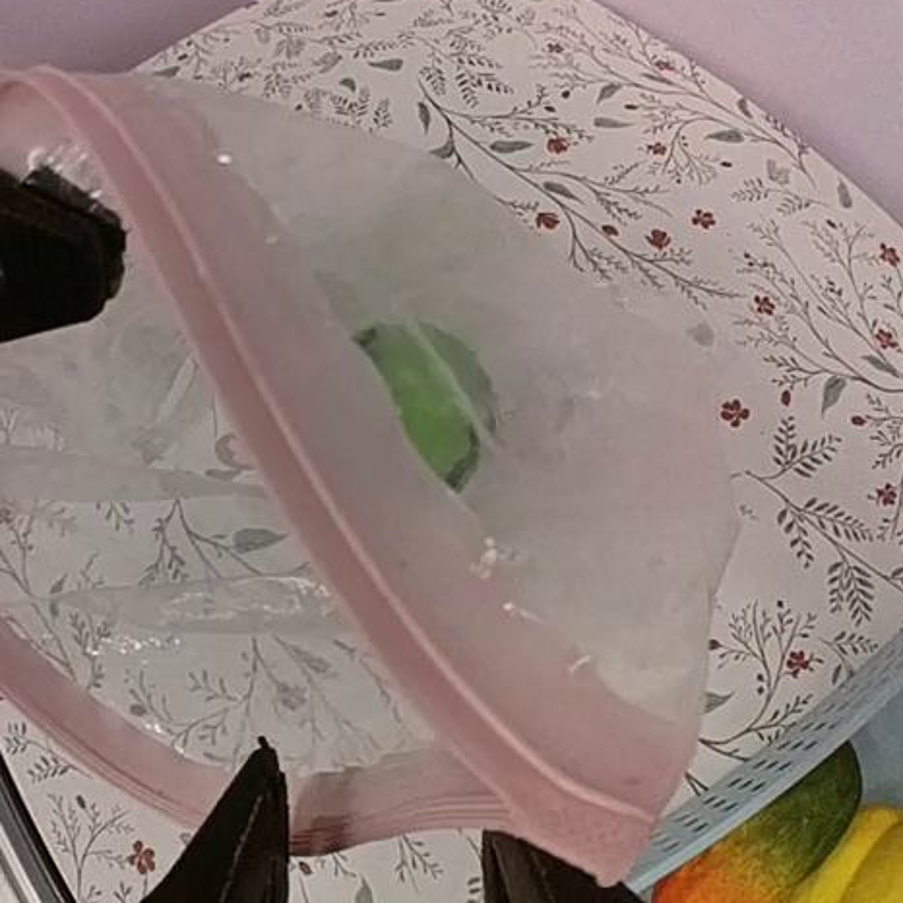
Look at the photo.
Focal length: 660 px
Lateral offset direction of the food at <756, 865> relative to the TCP: left or right?
(A) right
(B) left
Answer:
A
wrist view, how much up or down to line the jaws with the food at <756, 865>?
(A) 161mm down
(B) 161mm up
Answer:
A
Tell me whether the jaws would still fall short of the food at <756, 865> once pushed 60mm along their axis.
(A) Yes
(B) No
Answer:
B
